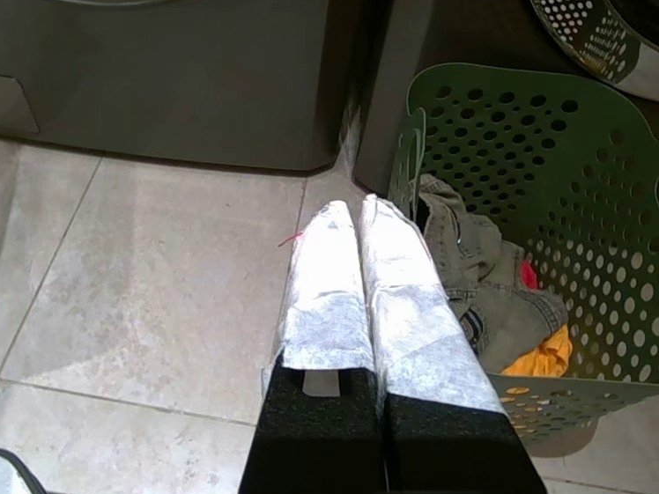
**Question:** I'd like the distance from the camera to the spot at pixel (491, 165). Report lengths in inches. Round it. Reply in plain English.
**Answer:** Approximately 31 inches.

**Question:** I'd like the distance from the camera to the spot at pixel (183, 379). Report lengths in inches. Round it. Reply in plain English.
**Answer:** Approximately 30 inches.

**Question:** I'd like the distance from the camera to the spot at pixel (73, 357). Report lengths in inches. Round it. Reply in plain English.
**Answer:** Approximately 29 inches.

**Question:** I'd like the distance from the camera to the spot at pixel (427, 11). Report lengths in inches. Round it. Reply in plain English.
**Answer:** Approximately 26 inches.

